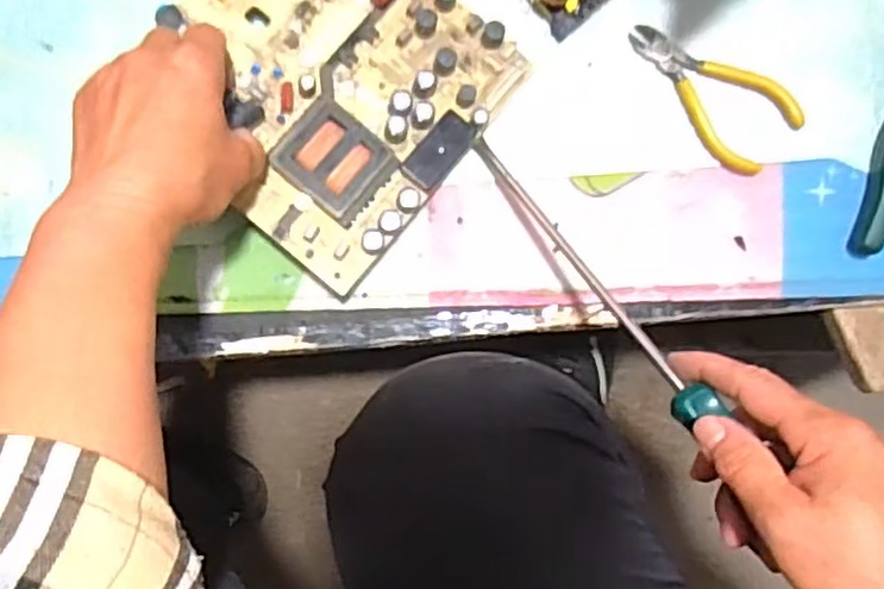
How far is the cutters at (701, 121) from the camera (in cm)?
44.6
